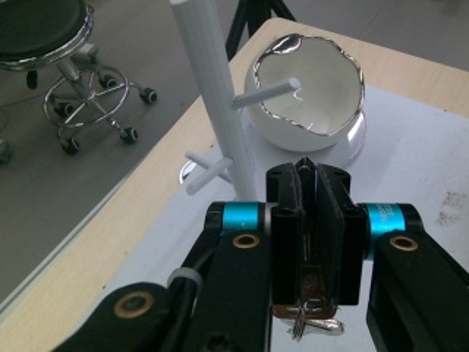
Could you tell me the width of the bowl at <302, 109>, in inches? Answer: Around 4.8 in.
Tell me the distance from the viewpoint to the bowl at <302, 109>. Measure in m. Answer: Around 0.397 m.
